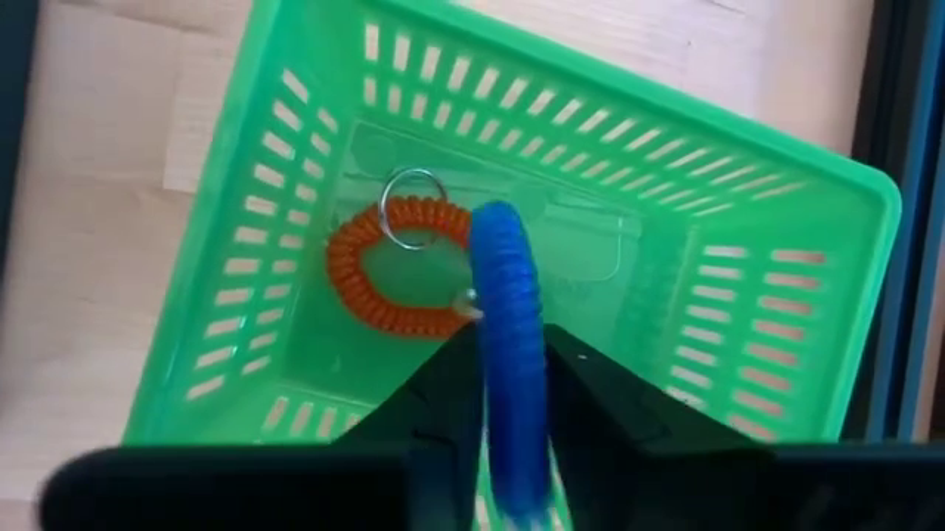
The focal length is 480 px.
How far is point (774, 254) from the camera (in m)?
0.140
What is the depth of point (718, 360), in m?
0.149
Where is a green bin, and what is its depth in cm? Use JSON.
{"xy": [739, 319], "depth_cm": 14.6}
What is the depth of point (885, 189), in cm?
11.5
